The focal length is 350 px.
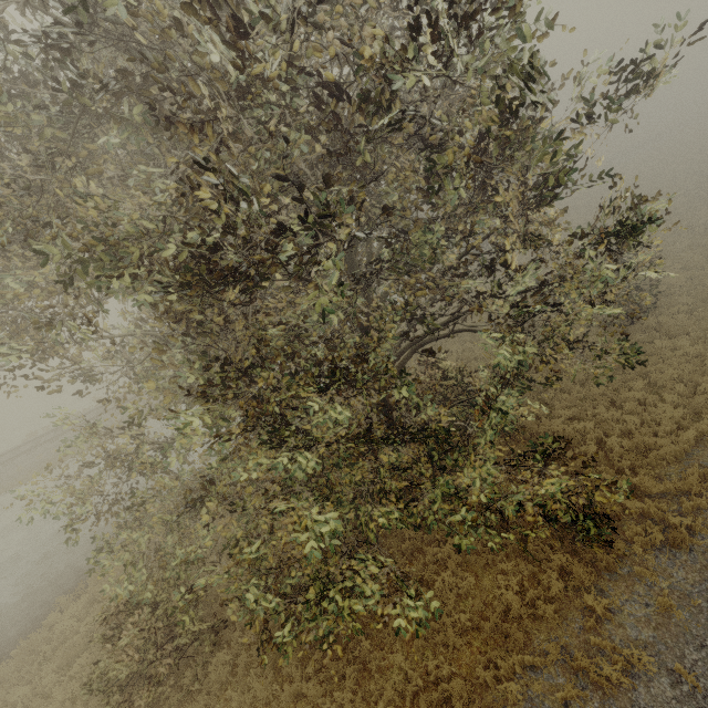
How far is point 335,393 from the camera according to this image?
582 cm

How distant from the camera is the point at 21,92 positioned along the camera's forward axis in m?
5.30

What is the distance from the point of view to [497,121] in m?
3.80

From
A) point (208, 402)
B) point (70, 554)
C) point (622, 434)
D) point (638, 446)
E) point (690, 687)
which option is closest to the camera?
point (208, 402)

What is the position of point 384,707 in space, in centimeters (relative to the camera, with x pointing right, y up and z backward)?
(70, -815, -816)

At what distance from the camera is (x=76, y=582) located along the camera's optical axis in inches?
564

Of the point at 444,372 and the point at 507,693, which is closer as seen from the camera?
the point at 507,693

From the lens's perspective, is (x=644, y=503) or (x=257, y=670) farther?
(x=644, y=503)

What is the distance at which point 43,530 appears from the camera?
1800cm

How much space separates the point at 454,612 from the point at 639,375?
12084mm

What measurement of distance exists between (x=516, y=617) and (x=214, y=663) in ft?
26.8

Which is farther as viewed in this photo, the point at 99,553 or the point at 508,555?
the point at 508,555

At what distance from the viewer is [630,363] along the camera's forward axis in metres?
8.11

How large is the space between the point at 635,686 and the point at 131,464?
1282cm

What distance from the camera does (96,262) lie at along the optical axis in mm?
4262

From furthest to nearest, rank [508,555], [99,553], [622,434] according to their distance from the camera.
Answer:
[622,434]
[508,555]
[99,553]

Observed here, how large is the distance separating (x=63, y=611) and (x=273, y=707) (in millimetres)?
10071

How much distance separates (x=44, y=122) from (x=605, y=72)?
7.64 meters

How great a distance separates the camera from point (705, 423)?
11625mm

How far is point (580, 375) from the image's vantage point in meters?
15.0

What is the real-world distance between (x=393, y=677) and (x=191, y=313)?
9464 mm

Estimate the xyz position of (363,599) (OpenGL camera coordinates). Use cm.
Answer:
(18, -458, -662)

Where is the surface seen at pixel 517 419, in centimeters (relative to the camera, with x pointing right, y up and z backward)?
(523, -211, -1135)
